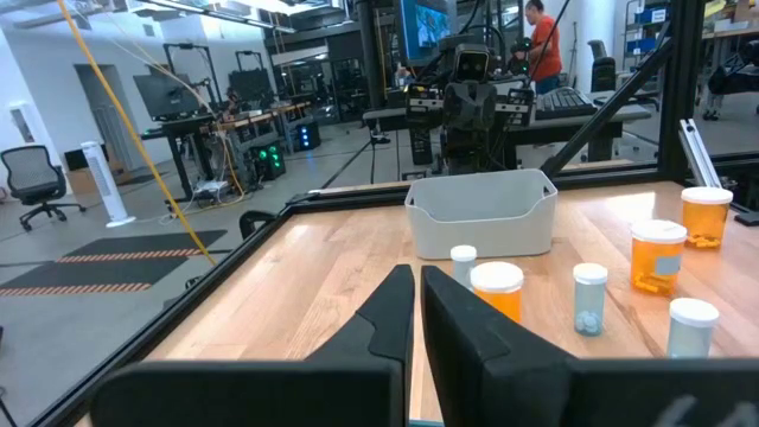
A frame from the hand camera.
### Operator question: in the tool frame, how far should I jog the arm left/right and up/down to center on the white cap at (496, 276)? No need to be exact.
The gripper should go 9 centimetres right and 11 centimetres down.

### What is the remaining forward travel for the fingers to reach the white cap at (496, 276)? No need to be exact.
That'd be 20 centimetres.

